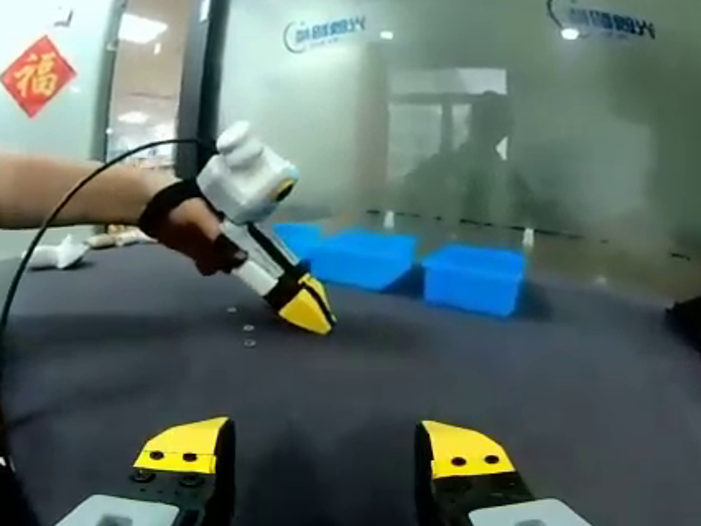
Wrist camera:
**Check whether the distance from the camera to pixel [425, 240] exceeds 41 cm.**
yes

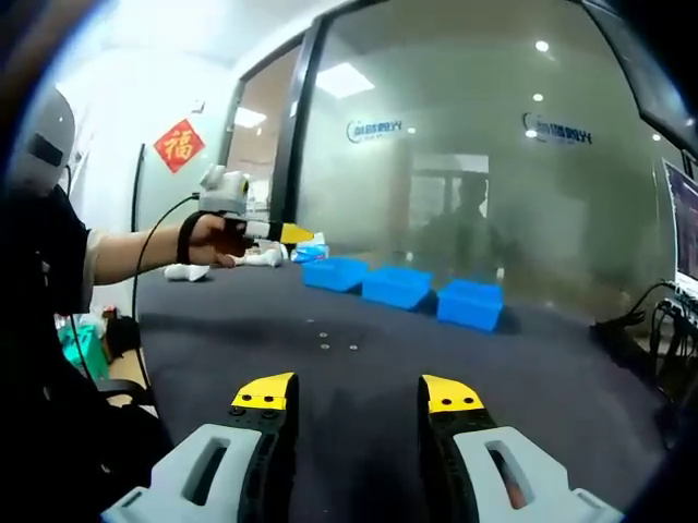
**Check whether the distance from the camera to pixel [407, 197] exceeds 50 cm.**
yes

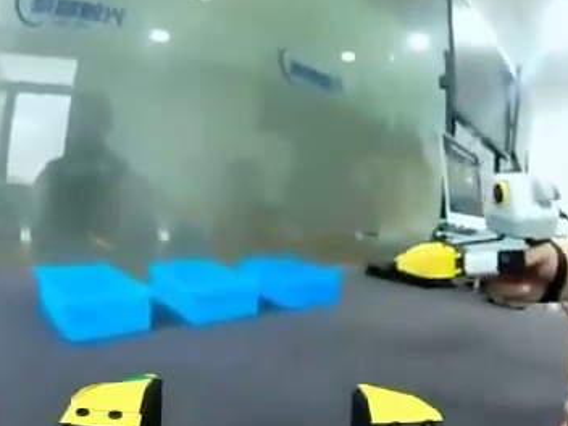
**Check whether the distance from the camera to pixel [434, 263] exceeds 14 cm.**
yes

